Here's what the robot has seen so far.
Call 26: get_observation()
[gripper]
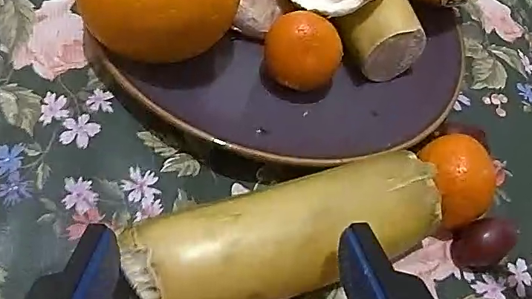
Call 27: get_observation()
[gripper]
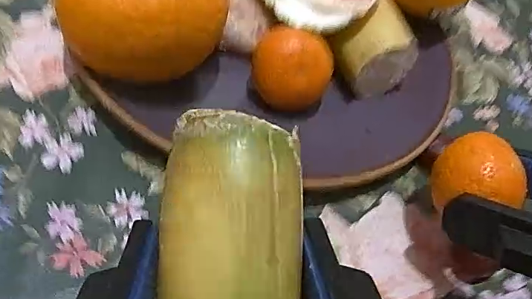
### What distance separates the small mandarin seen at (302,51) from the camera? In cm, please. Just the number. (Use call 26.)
18.2

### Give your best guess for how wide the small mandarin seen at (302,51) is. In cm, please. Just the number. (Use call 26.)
3.4

